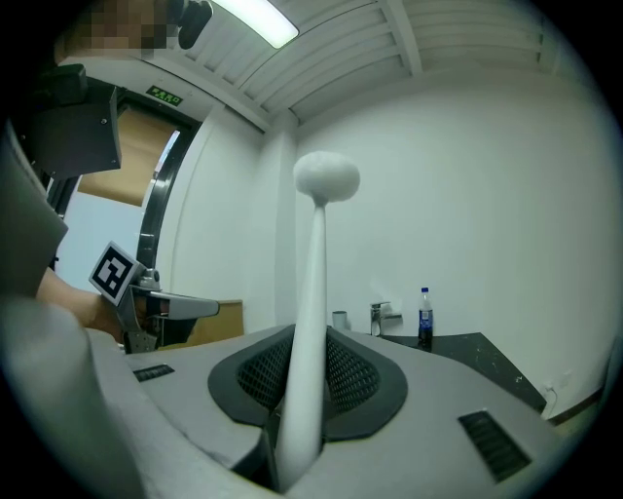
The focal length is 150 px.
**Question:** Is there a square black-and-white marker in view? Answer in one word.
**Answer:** Yes

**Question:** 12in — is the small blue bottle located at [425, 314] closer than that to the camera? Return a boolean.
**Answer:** false

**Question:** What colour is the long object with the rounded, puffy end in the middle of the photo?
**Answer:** The long object with the puffy end is white.

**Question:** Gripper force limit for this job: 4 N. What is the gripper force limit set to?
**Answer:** 4 N

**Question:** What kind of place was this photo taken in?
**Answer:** It was taken indoors, in a room with plain walls and a ribbed ceiling.

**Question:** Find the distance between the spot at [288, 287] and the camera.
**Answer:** 39in

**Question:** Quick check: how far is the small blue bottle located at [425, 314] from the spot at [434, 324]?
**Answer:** 5in

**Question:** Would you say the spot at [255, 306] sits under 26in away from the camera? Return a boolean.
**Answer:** false

